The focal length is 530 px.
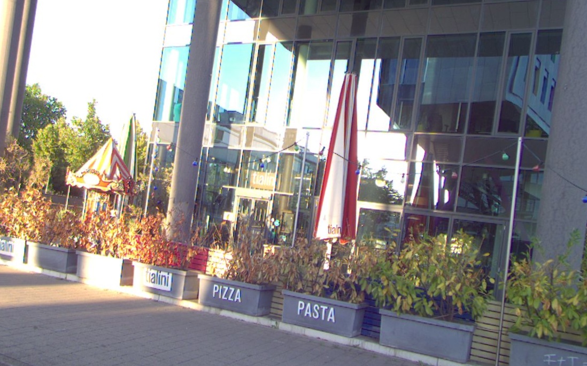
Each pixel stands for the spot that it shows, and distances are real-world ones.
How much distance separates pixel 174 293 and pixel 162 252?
0.91 m

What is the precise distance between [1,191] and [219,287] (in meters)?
6.88

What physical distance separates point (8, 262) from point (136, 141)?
6.70 m

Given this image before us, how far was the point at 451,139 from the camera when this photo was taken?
49.0 ft

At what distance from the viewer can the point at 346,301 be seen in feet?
22.0

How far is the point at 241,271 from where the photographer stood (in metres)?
7.19

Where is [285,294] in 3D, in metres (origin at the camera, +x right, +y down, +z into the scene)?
(-0.11, 1.41, 6.84)

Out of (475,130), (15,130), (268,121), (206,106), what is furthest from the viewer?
(268,121)

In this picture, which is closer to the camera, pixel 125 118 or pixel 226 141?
pixel 125 118

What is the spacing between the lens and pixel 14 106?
12986 millimetres

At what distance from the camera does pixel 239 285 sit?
710cm

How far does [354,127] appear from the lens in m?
11.0

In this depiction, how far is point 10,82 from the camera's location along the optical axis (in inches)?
440

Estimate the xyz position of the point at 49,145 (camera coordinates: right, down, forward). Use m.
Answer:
(-20.85, -3.16, 43.31)

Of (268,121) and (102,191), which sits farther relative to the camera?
(268,121)

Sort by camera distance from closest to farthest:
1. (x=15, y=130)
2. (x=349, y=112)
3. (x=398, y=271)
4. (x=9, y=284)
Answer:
(x=398, y=271) < (x=9, y=284) < (x=349, y=112) < (x=15, y=130)

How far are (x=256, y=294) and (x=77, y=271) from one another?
3.60m

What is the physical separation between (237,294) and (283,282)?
767 mm

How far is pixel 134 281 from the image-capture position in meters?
7.88

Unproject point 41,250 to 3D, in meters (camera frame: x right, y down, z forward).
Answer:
(-4.37, 1.12, 8.68)

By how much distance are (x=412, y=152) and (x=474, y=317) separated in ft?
30.7

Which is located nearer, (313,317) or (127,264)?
(313,317)

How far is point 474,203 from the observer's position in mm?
14482
